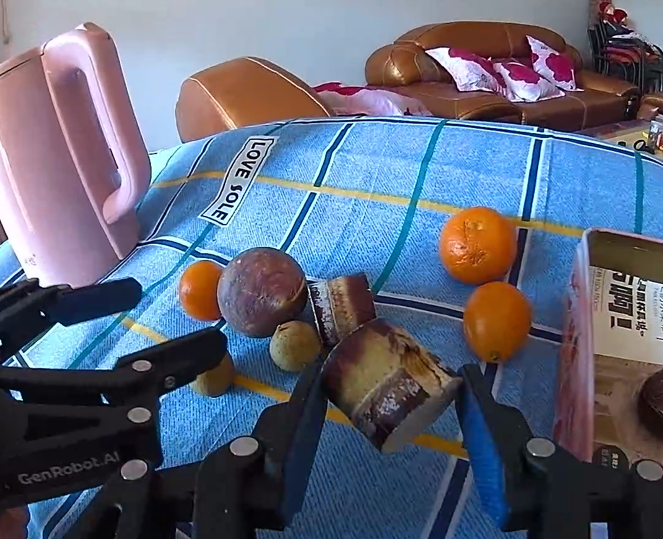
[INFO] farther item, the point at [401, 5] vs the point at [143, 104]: The point at [401, 5]
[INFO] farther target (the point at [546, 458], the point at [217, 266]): The point at [217, 266]
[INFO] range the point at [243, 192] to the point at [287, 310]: 0.163 metres
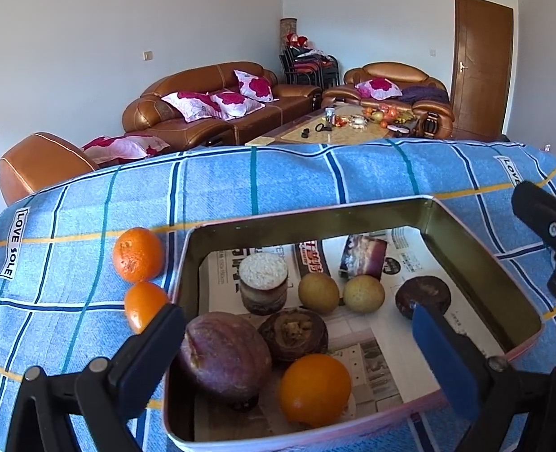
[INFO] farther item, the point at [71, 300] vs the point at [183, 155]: The point at [183, 155]
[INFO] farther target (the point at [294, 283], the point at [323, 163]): The point at [323, 163]
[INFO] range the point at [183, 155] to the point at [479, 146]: 0.358 metres
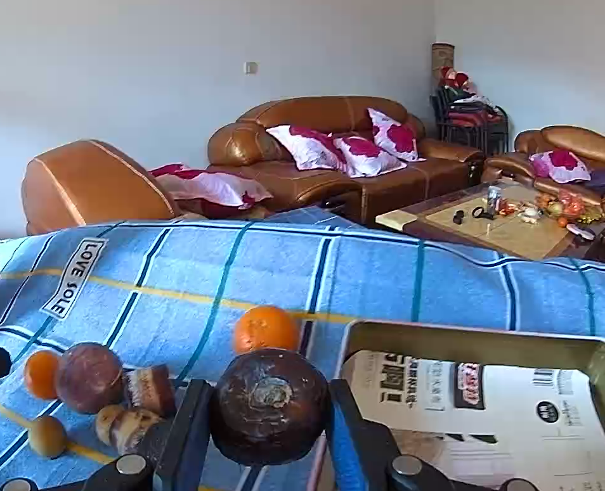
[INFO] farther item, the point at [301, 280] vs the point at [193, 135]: The point at [193, 135]
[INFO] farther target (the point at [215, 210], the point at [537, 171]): The point at [537, 171]
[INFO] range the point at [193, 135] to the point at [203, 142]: 0.100 metres
